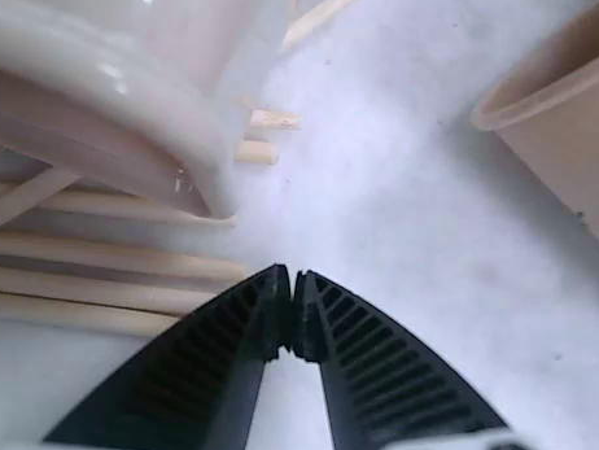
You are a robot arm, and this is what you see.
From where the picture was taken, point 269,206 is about 15.6cm away.
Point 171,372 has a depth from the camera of 10.0cm.
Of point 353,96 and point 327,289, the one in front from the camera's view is point 327,289.
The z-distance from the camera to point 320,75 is 15.8cm.
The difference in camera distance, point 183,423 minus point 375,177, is -6.9cm.
